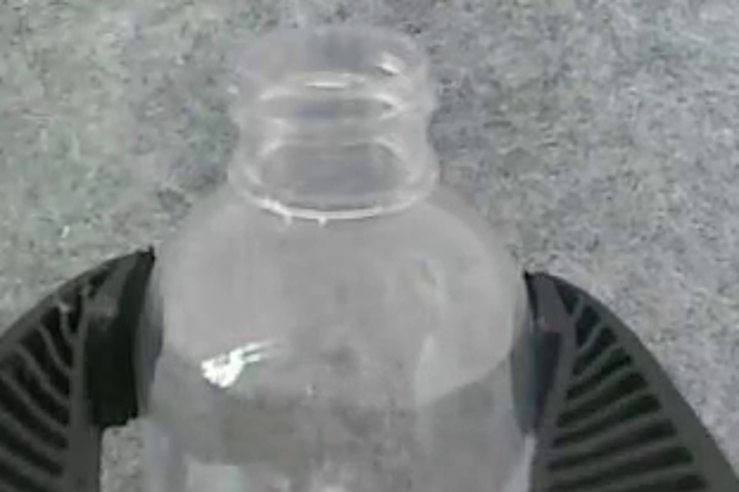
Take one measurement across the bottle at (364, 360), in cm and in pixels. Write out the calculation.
Physical size ≈ 4.5 cm
Opposite edges: (139, 360), (531, 360)
Size in the image = 531 - 139 = 392 px
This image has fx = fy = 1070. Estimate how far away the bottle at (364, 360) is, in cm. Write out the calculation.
Distance from the camera = focal length * physical size / size in the image = 1070 * 4.5 / 392 = 12.3 cm
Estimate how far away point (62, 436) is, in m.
0.103
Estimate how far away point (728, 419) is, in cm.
24.8
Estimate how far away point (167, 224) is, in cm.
26.6
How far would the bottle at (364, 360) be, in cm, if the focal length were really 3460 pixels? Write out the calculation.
Distance from the camera = focal length * physical size / size in the image = 3460 * 4.5 / 392 = 39.7 cm
